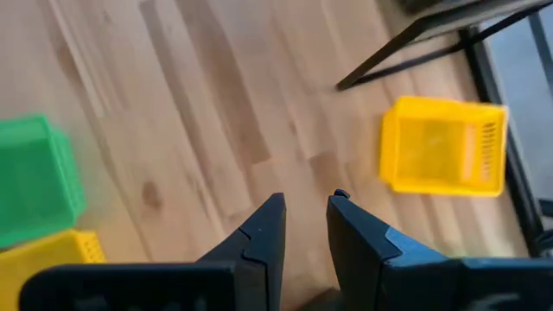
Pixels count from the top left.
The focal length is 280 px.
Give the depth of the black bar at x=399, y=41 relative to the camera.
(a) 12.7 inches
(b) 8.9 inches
b
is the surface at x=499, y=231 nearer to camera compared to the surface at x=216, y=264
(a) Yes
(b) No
b
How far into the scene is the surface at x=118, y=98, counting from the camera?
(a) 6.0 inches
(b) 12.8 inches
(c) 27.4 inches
b
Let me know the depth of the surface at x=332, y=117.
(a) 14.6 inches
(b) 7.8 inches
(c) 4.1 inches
a
